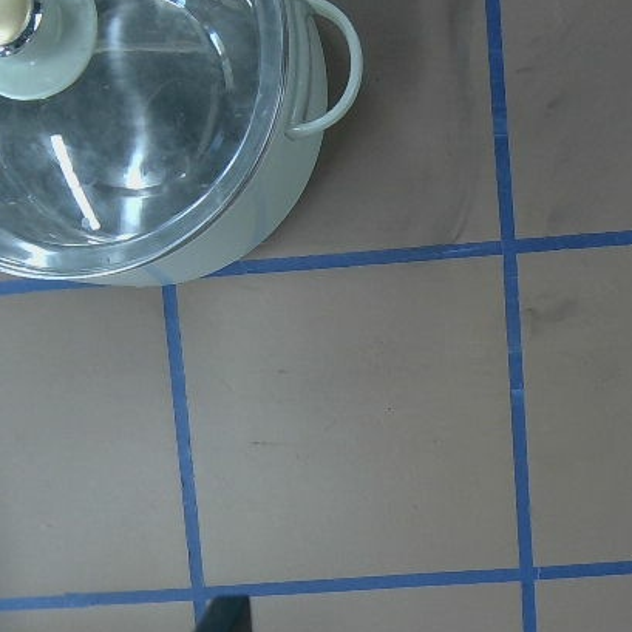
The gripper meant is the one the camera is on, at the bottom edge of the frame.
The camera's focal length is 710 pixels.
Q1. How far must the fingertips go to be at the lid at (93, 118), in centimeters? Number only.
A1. 38.5

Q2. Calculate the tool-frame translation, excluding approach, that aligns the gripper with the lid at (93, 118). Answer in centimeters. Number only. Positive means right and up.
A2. -20.3, 16.6

